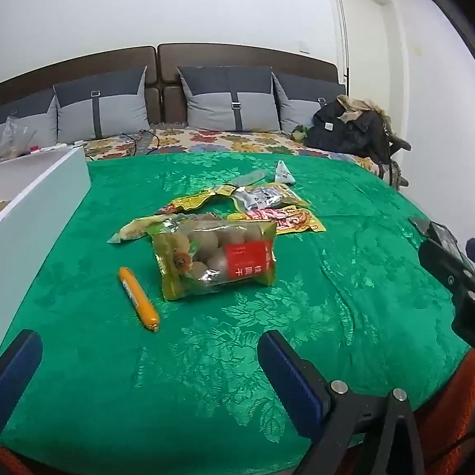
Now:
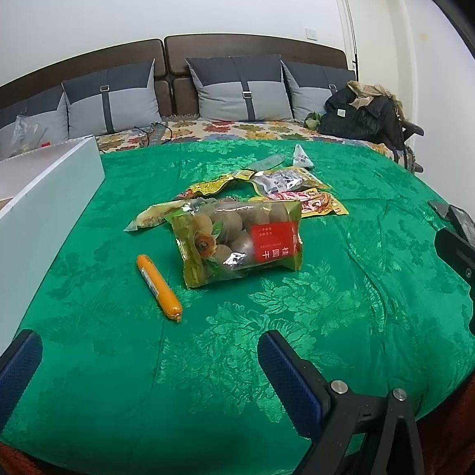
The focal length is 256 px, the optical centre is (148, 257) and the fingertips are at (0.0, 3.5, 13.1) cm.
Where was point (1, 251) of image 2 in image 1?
out of view
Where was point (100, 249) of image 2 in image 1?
[84, 260]
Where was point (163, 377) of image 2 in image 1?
[141, 382]
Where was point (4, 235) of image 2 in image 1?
out of view
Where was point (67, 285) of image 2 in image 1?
[52, 293]
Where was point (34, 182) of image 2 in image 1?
[25, 192]
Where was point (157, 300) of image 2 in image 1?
[137, 310]
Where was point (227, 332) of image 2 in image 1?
[200, 342]
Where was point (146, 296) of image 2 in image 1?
[126, 307]
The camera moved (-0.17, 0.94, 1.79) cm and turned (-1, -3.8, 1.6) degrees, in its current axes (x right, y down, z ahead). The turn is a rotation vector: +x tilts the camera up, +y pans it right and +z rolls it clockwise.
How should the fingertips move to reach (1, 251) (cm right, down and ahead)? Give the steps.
Same point in image 1: out of view, so can't triangulate
Depth ≈ 22.2 cm
Right of the camera ≈ -14.5 cm
Down from the camera ≈ -0.6 cm
From the fingertips = (right, down, depth) - fingertips = (-14.5, -0.6, 22.2) - (0.0, 3.5, 13.1) = (-14.5, -4.1, 9.1) cm
Between the fingers? no
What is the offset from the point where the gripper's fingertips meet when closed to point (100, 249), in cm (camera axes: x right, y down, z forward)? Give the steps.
Same point in image 1: (84, 260)
Lens distortion: small
With the camera's turn undone = (84, 260) rotated by (1, 3.8, -1.6) degrees = (102, 257)
Parallax in y = 257 - 249 = 8 px, too small to triangulate
Depth ≈ 32.5 cm
Right of the camera = (x - centre x) · depth / focal length = (100 - 148) · 32.5 / 256 = -6.1 cm
Down from the camera = (y - centre y) · depth / focal length = (249 - 257) · 32.5 / 256 = -1.0 cm
From the fingertips = (right, down, depth) - fingertips = (-6.1, -1.0, 32.5) - (0.0, 3.5, 13.1) = (-6.1, -4.5, 19.4) cm
Between the fingers? no
